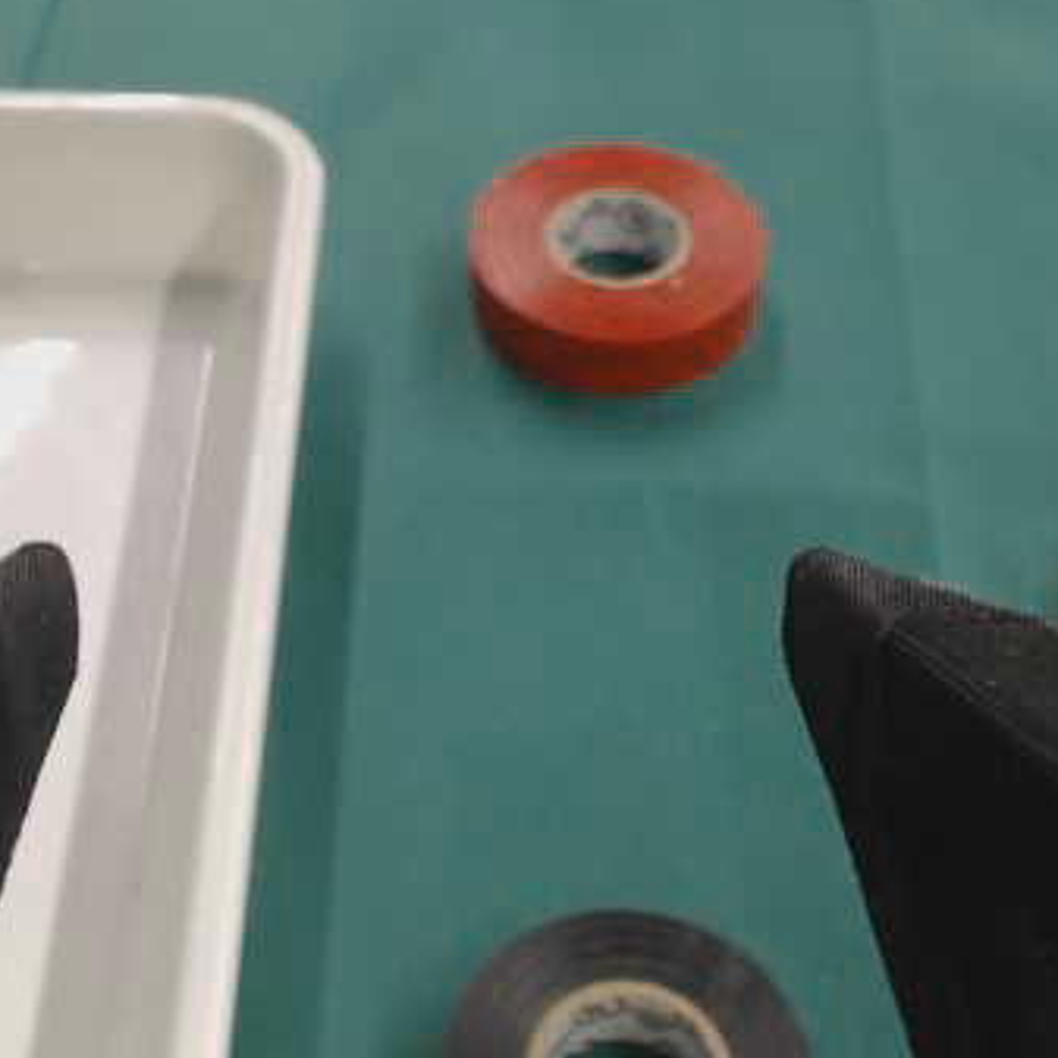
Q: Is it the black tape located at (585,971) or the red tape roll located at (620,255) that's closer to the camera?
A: the black tape
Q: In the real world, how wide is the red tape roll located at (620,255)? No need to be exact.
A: 7 cm
